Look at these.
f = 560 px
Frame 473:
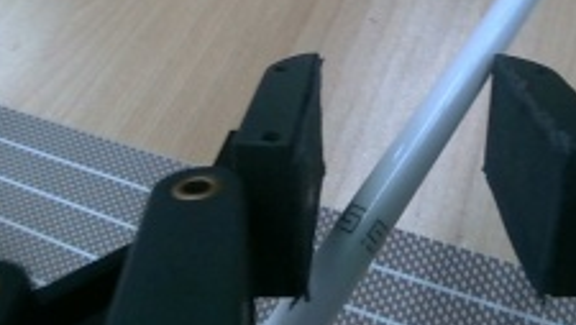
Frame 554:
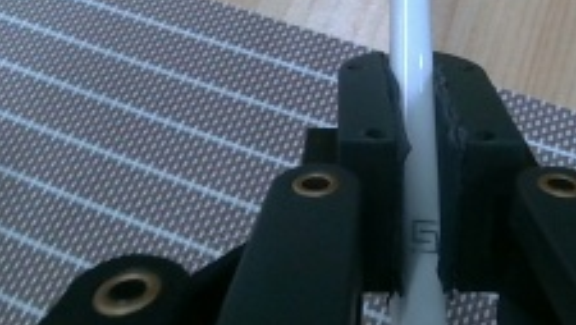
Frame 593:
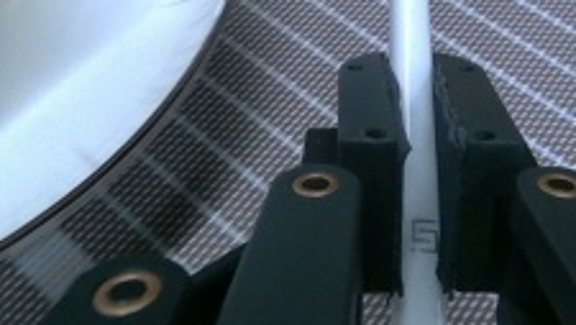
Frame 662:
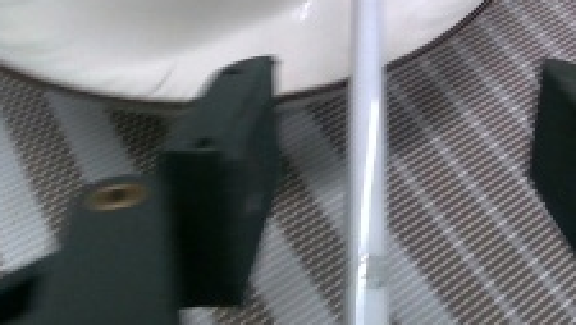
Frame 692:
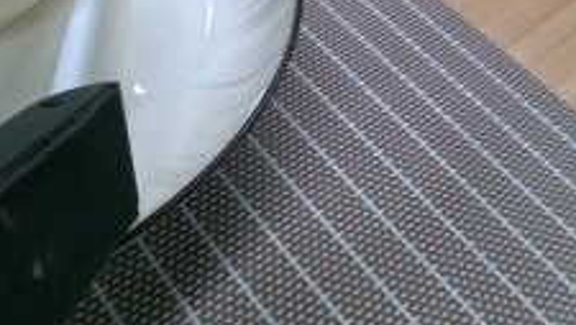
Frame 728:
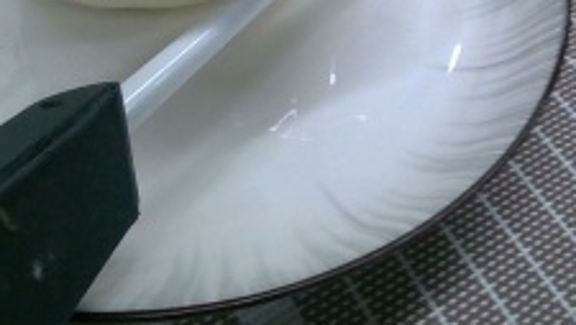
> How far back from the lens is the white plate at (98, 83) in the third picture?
0.147 m
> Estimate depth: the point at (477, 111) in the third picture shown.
0.084 m
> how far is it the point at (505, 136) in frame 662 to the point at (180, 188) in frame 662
0.101 m
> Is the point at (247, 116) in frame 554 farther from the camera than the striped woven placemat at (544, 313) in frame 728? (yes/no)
yes
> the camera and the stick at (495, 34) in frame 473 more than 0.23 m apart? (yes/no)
no
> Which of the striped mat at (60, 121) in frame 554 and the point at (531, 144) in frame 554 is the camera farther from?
the striped mat at (60, 121) in frame 554
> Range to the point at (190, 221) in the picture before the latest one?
0.145 m
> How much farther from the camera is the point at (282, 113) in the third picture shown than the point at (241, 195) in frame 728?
0.022 m
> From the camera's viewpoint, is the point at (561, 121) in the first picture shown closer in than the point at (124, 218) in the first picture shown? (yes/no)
yes
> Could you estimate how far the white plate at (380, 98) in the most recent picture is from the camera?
0.135 m
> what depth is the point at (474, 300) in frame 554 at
0.110 m
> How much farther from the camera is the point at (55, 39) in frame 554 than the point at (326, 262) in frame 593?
0.099 m
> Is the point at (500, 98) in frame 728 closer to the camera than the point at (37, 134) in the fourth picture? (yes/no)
yes
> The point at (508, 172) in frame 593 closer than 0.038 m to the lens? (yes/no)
no
